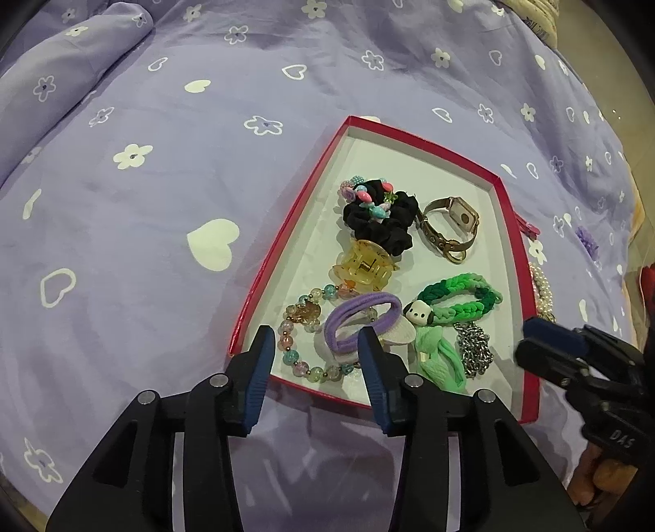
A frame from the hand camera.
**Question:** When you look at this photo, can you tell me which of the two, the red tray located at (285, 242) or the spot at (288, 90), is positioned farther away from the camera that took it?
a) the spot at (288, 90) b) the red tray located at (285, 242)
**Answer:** a) the spot at (288, 90)

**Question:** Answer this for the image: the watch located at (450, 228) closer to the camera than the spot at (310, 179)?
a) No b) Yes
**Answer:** a) No

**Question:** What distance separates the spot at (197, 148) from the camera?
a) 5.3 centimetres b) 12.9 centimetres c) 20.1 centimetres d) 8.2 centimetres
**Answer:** c) 20.1 centimetres

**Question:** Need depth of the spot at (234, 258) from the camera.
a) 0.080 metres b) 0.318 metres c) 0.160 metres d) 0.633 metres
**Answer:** c) 0.160 metres

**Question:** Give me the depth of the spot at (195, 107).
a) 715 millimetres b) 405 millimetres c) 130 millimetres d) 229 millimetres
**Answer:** d) 229 millimetres

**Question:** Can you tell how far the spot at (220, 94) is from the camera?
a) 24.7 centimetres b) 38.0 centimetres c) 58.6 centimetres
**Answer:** a) 24.7 centimetres

